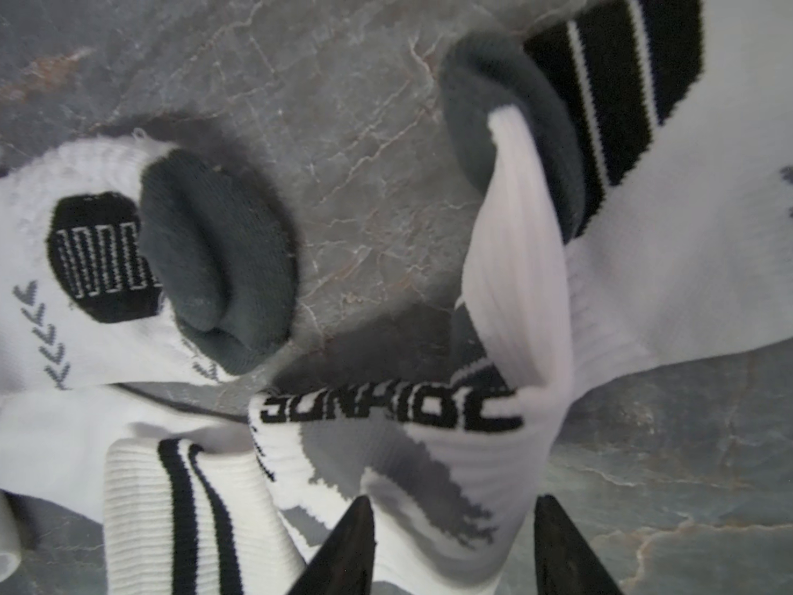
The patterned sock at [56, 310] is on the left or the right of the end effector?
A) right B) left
B) left
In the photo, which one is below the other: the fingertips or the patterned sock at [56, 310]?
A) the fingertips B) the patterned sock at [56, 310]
A) the fingertips
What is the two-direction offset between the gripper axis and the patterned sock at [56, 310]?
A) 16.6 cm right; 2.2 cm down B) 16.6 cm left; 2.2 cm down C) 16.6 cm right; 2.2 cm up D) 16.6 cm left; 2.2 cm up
D) 16.6 cm left; 2.2 cm up
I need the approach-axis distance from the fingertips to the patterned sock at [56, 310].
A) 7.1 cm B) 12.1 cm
A) 7.1 cm
